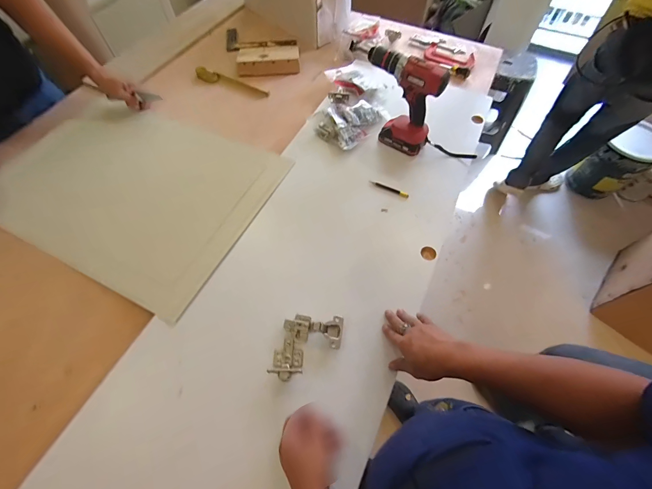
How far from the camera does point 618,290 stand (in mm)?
1285

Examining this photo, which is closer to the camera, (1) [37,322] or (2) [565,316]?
(1) [37,322]

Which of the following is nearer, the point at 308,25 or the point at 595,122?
the point at 308,25

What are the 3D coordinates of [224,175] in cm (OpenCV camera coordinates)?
(-24.6, -16.6, 73.7)

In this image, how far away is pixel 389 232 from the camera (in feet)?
2.28

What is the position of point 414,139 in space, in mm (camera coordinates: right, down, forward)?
(234, -274, 787)

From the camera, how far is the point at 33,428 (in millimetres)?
529

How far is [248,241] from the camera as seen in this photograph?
673 millimetres

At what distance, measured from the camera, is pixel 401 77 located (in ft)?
2.24

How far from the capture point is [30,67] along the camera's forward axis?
87.9cm

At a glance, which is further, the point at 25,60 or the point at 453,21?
the point at 453,21

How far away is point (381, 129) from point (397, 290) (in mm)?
461

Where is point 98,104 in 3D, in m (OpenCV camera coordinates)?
(-0.710, -0.436, 0.954)

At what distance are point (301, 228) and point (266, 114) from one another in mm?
425

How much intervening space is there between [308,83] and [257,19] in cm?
40.4

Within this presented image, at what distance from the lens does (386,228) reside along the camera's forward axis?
70.0 centimetres

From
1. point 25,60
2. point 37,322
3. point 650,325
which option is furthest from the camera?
point 650,325

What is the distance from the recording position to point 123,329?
669 mm

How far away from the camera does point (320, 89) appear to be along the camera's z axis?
1.02 m

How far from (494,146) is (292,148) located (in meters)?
1.59

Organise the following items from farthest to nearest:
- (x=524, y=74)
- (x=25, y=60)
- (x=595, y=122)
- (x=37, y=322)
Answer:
(x=524, y=74) > (x=595, y=122) > (x=25, y=60) > (x=37, y=322)

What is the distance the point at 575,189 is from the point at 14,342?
7.954 ft

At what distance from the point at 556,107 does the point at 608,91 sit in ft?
0.90
